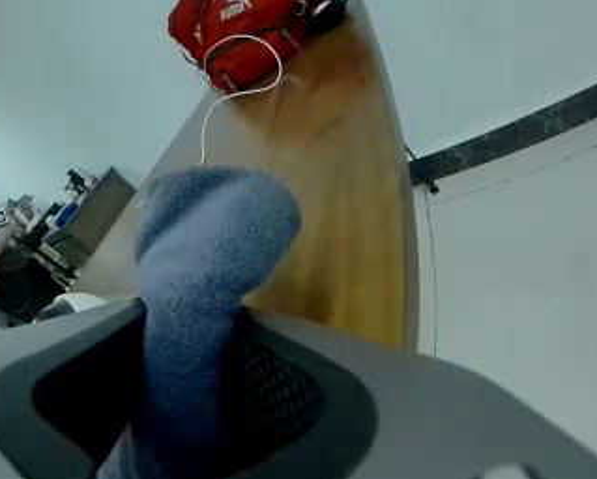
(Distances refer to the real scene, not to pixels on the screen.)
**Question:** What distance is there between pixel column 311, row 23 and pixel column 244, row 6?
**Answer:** Roughly 145 millimetres.

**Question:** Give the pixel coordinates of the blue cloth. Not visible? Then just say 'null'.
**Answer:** column 195, row 337

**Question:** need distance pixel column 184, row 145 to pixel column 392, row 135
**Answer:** Straight line: 532 millimetres.

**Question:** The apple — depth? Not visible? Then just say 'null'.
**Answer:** null

